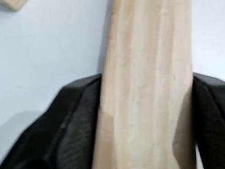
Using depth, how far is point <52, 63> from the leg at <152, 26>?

The estimated distance from the leg at <152, 26> to point <52, 63> is 5.8 cm.

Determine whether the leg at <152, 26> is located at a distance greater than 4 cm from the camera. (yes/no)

yes

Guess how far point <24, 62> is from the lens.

From the lens, point <24, 62> is about 11.0 cm away.

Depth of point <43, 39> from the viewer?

Point <43, 39> is at a depth of 11.2 cm.

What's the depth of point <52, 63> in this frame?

Seen from the camera, point <52, 63> lies at a depth of 10.8 cm.

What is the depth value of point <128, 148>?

The camera is separated from point <128, 148> by 7.3 cm.

